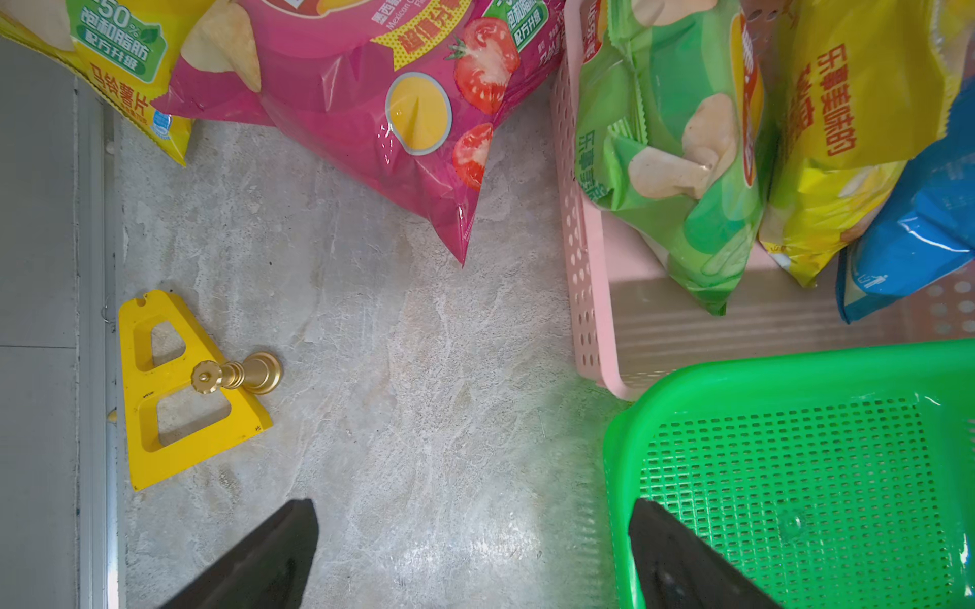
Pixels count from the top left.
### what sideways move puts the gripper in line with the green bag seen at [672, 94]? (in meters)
Right: 0.090 meters.

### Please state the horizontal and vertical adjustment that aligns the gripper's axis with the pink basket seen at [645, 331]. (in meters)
Right: 0.142 meters and down: 0.053 meters.

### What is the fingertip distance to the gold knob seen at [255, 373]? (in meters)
Approx. 0.221 meters.

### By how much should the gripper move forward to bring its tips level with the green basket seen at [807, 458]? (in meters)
Approx. 0.138 meters.

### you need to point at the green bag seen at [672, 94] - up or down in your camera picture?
Up.

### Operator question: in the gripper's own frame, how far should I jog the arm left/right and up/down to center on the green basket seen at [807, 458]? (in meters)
Right: 0.274 meters and down: 0.137 meters.

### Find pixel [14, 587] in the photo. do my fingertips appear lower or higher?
Higher.

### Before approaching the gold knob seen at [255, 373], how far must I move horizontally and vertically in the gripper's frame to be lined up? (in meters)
Left: 0.160 meters and down: 0.059 meters.

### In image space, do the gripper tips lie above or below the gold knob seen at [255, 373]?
Below.

